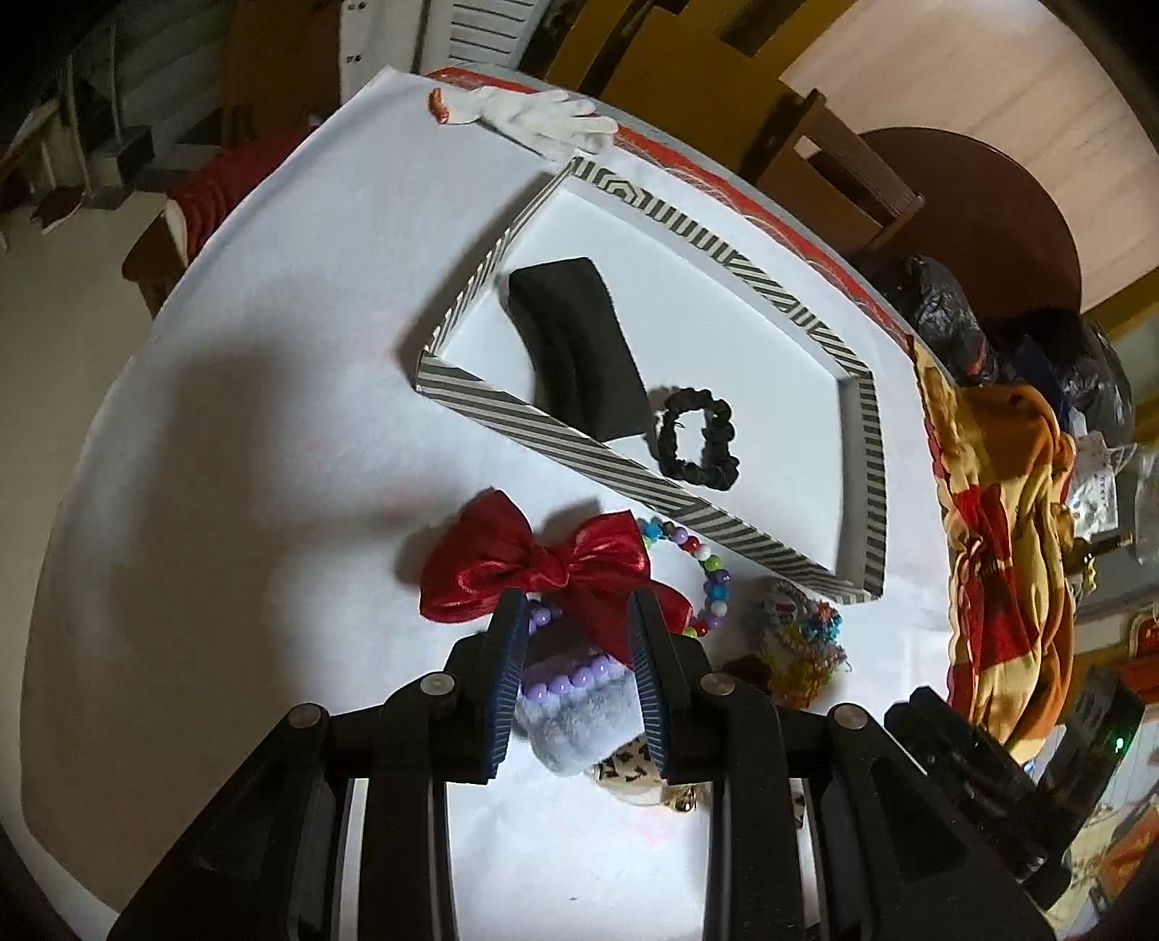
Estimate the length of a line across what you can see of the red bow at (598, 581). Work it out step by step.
Physical size ≈ 10.7 cm
Edges: (438, 545), (687, 601)
Size in pixels = √((687 − 438)² + (601 − 545)²) = 255 px
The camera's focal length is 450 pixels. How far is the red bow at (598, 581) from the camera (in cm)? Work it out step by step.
Distance from the camera = focal length × physical size ÷ size in pixels = 450 × 10.7 ÷ 255 = 18.9 cm
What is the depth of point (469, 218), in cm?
25.1
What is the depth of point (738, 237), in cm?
38.9
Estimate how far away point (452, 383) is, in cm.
18.4
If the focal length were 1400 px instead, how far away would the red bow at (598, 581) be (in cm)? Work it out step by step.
Distance from the camera = focal length × physical size ÷ size in pixels = 1400 × 10.7 ÷ 255 = 58.7 cm
